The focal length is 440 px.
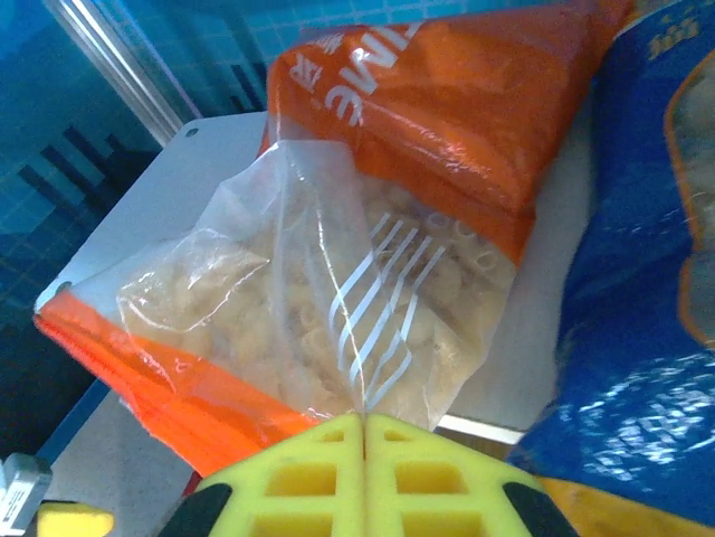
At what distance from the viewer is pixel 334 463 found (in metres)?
0.069

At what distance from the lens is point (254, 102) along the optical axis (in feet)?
2.009

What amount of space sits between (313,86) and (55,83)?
0.633 meters

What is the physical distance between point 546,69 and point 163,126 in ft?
2.361

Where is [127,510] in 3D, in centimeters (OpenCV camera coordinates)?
(-30.3, 31.1, 56.6)

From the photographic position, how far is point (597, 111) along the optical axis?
0.607ft

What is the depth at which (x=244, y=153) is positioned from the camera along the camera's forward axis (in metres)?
0.310

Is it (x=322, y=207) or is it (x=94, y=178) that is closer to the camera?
(x=322, y=207)

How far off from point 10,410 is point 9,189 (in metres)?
0.329

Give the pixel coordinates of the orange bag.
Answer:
(369, 257)

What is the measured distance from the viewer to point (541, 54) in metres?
0.171

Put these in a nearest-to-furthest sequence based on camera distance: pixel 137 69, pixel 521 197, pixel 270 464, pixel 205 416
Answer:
pixel 270 464, pixel 205 416, pixel 521 197, pixel 137 69

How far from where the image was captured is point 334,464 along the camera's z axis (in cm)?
6.9

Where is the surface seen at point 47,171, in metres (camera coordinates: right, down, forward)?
(-0.454, -0.147, 0.630)

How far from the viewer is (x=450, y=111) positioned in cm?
16.6

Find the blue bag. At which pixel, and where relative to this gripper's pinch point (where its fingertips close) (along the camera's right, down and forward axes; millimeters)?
[648, 280], offset (78, -33, 26)

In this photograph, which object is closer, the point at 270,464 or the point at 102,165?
the point at 270,464

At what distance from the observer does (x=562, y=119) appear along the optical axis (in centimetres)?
17.4

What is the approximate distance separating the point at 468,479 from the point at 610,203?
4.73 inches
